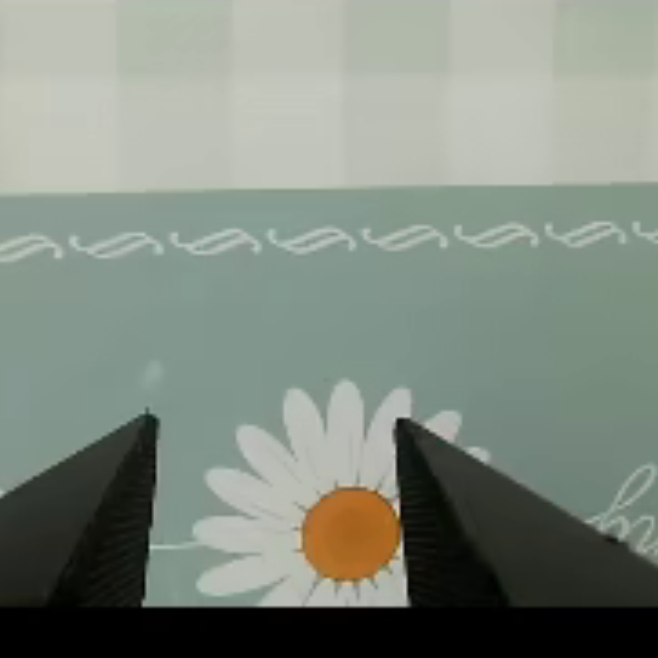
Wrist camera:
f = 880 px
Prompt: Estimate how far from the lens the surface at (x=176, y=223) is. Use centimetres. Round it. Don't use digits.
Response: Thirty-one centimetres.

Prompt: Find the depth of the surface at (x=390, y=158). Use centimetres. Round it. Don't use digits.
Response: Thirty-two centimetres.

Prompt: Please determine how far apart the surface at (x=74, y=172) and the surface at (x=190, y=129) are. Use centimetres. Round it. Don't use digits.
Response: Four centimetres.

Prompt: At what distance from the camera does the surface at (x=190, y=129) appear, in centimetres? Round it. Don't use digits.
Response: Thirty-one centimetres.

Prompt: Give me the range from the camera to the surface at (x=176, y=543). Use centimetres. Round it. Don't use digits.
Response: Thirty-two centimetres.

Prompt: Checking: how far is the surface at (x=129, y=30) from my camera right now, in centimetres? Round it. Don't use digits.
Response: Thirty centimetres.

